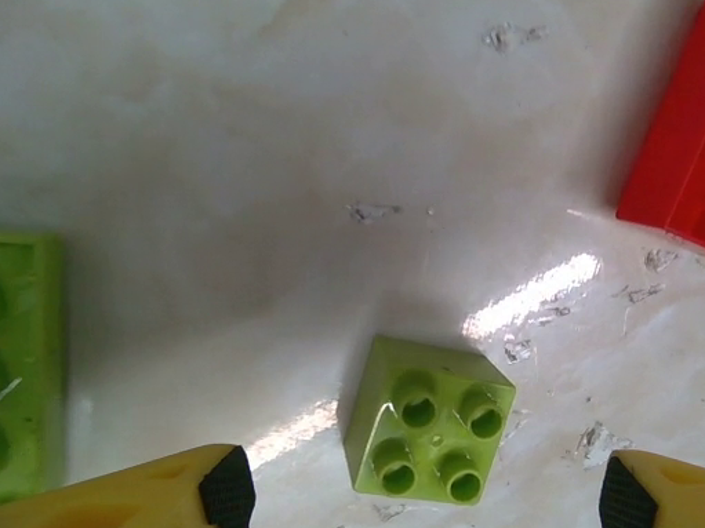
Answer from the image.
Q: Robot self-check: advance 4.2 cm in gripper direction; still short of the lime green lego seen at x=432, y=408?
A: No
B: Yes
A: A
